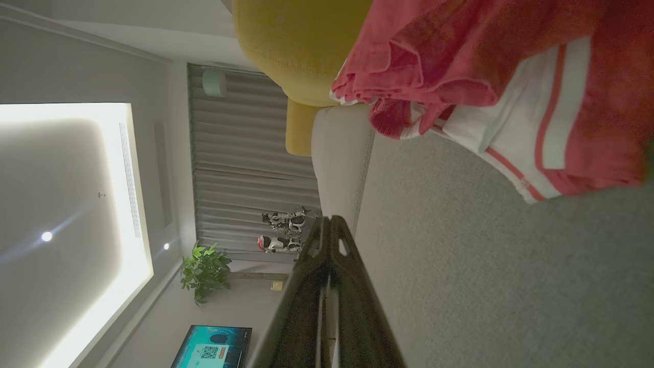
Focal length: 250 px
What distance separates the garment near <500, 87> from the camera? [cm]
About 11 centimeters.
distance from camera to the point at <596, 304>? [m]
About 0.10 meters.
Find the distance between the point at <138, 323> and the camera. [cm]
About 296 centimeters.
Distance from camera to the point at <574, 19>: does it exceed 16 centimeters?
Nope.
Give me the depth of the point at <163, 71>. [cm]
About 330 centimeters.
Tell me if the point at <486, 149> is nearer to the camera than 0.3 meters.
Yep.
